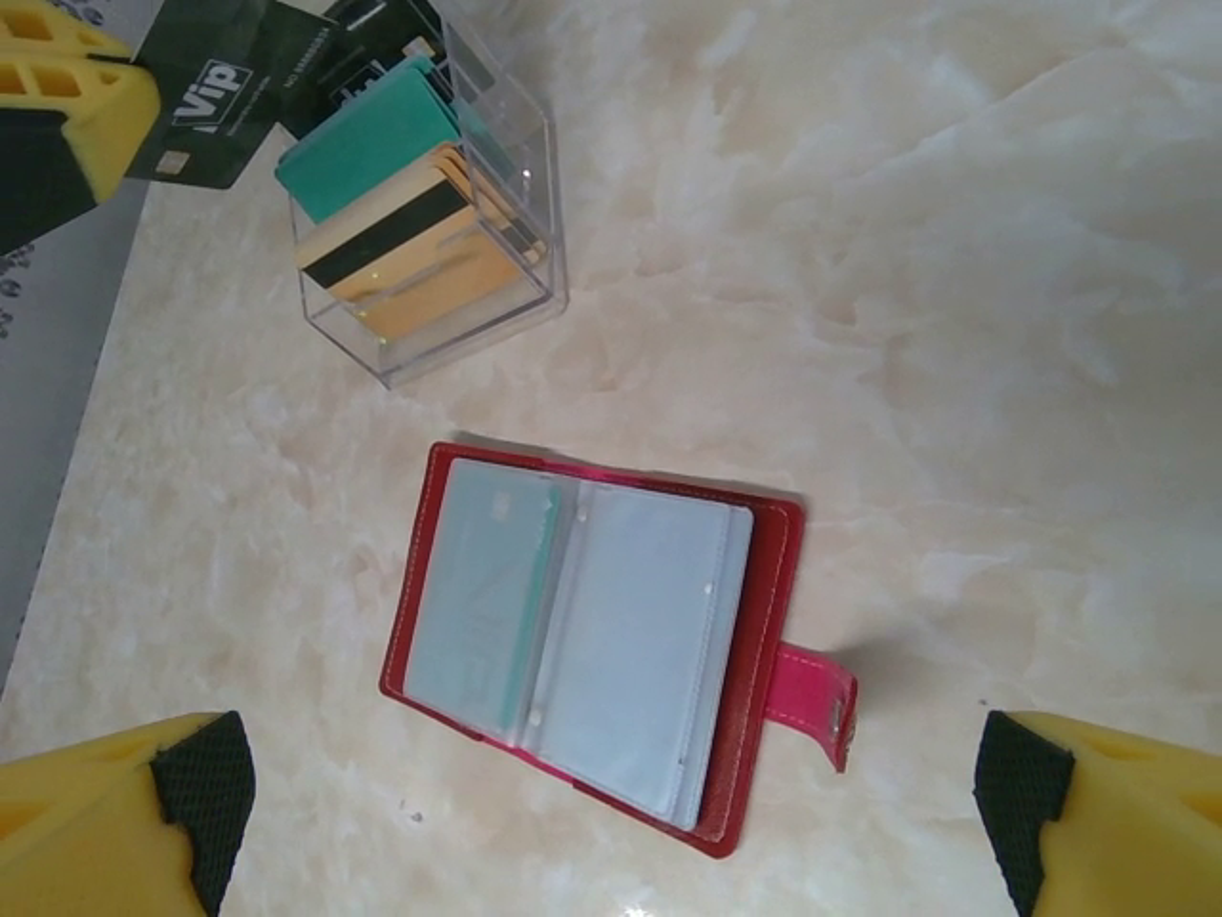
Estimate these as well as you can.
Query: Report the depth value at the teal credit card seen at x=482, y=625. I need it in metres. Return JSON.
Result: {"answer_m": 0.273}
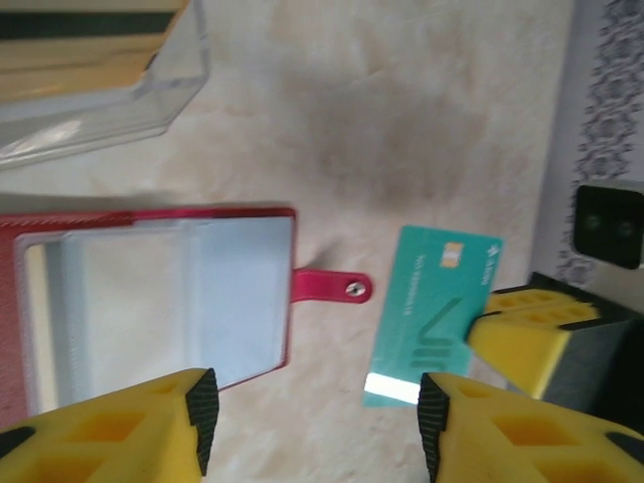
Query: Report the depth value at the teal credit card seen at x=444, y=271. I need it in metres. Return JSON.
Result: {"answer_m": 0.175}
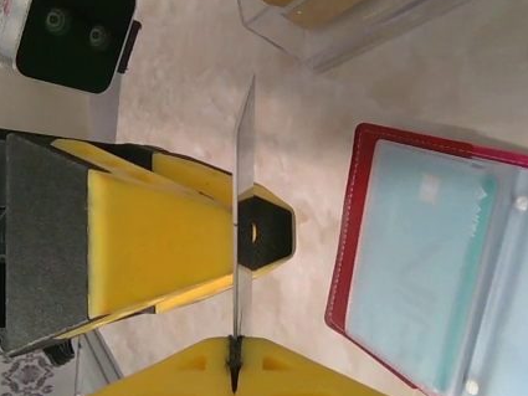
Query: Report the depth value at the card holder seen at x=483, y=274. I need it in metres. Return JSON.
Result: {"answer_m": 0.174}
